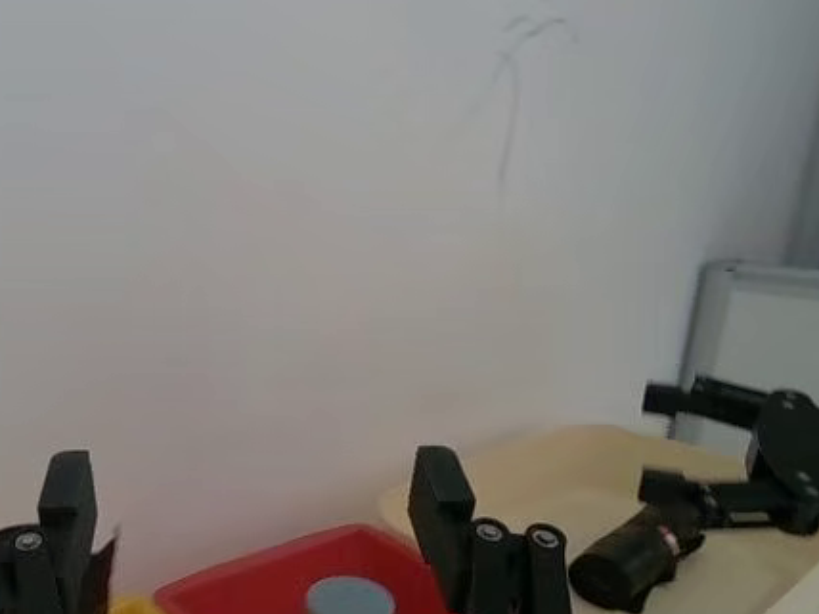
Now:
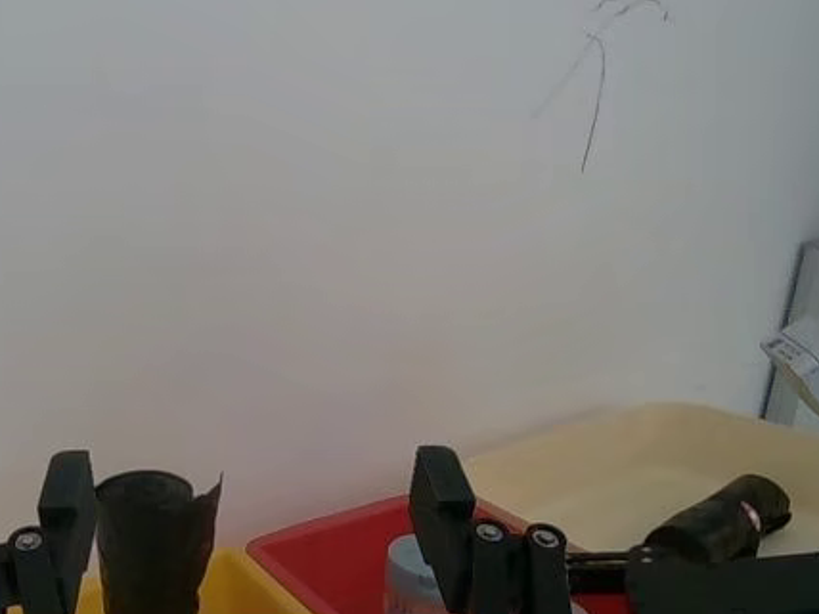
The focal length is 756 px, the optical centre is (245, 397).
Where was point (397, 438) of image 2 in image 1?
[317, 475]
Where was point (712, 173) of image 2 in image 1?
[621, 196]
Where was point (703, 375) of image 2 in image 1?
[615, 396]
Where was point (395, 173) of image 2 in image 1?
[308, 190]
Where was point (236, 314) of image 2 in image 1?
[137, 342]
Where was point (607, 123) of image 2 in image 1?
[521, 143]
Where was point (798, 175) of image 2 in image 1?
[698, 199]
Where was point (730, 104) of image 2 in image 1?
[635, 128]
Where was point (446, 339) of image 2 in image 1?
[364, 365]
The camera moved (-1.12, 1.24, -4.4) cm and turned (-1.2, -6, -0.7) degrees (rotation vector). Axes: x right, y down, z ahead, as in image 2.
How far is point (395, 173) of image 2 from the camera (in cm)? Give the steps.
Match in image 1: (308, 190)
Lens distortion: small
Without the rotation = (308, 190) rotated by (1.2, 6, 0.7) degrees = (392, 171)
Parallax in x = 392 - 395 = -3 px, too small to triangulate
Depth ~ 56.9 cm
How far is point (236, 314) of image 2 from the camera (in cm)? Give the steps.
Match in image 1: (137, 342)
Lens distortion: small
Without the rotation = (137, 342) rotated by (1.2, 6, 0.7) degrees = (218, 326)
Parallax in x = 218 - 236 = -18 px
Pixels from centre = 218 - 245 = -27 px
Depth = (focal length * move right - pixels from centre * move ahead) / parallax = (756 * (-1.12) - (-27) * (-4.4)) / (-18) = (-846.72 - 118.8) / (-18) = -965.52 / (-18) = 53.6 cm
